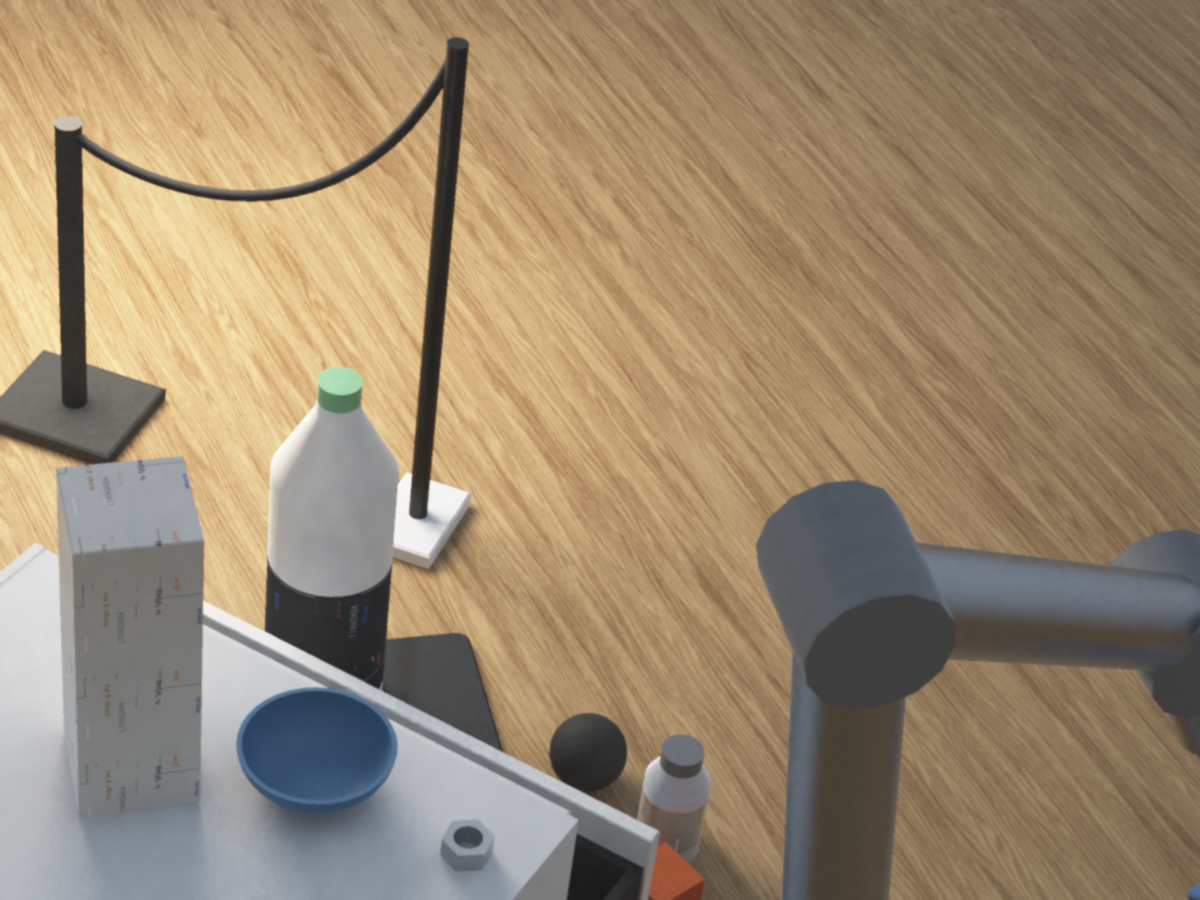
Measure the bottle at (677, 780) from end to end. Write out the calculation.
True size ≈ 7.9 cm
Edges: (666, 842), (686, 735)
Size in the image = √((686 - 666)² + (842 - 735)²) = 109 px
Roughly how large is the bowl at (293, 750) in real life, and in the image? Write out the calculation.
True size ≈ 8.9 cm
Edges: (237, 750), (396, 750)
Size in the image = 396 - 237 = 159 px
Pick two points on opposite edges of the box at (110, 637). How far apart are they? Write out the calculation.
True size ≈ 7.7 cm
Edges: (61, 639), (202, 635)
Size in the image = √((202 - 61)² + (639 - 635)²) = 141 px
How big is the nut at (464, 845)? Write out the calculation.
True size ≈ 2.9 cm
Edges: (441, 846), (493, 844)
Size in the image = √((493 - 441)² + (846 - 844)²) = 52 px
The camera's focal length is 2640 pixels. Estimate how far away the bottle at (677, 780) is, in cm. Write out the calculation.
Depth = focal length × true size / size in the image = 2640 × 7.9 / 109 = 191.3 cm
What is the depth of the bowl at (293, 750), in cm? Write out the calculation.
Depth = focal length × true size / size in the image = 2640 × 8.9 / 159 = 147.8 cm
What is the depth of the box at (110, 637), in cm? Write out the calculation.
Depth = focal length × true size / size in the image = 2640 × 7.7 / 141 = 144.2 cm
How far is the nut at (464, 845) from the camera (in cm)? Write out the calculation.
Depth = focal length × true size / size in the image = 2640 × 2.9 / 52 = 147.2 cm
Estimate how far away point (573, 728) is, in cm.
189.6
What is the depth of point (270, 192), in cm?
197.2
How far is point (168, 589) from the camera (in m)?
1.36
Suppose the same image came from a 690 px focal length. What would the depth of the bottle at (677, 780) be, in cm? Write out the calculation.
Depth = focal length × true size / size in the image = 690 × 7.9 / 109 = 50.0 cm
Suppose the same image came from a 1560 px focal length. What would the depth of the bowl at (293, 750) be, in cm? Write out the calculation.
Depth = focal length × true size / size in the image = 1560 × 8.9 / 159 = 87.3 cm
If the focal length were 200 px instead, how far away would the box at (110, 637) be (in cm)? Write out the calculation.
Depth = focal length × true size / size in the image = 200 × 7.7 / 141 = 10.9 cm
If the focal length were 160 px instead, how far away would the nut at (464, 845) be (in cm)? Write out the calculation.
Depth = focal length × true size / size in the image = 160 × 2.9 / 52 = 8.9 cm
